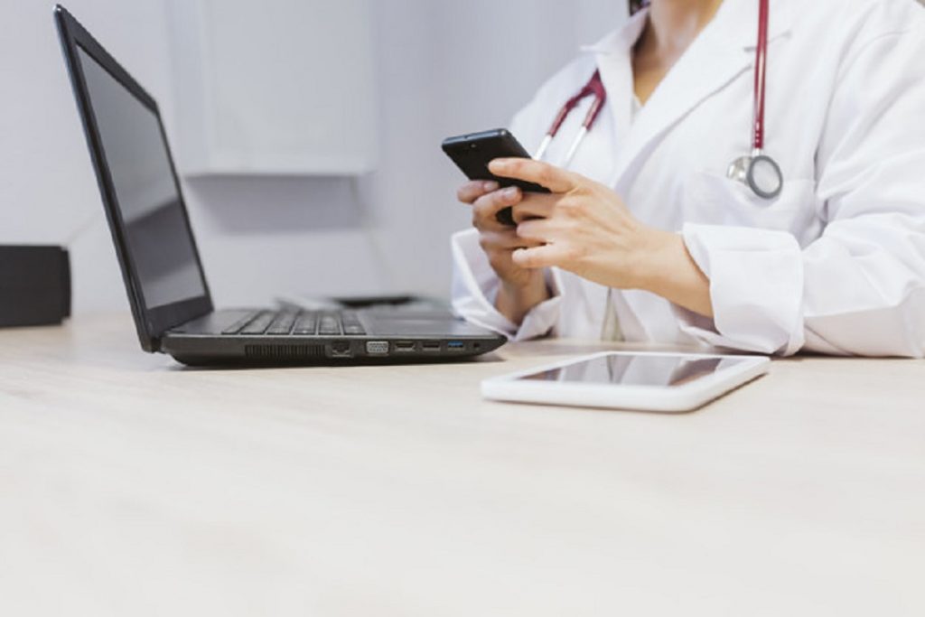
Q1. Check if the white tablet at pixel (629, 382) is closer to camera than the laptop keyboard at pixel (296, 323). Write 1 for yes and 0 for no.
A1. 1

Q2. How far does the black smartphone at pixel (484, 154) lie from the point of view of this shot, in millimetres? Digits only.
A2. 1060

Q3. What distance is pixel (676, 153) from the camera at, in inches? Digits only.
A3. 51.6

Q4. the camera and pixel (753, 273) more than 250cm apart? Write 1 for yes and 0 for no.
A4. 0

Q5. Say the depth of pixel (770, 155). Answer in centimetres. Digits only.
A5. 125.8

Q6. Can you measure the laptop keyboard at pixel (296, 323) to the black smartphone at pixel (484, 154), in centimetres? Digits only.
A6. 23.9

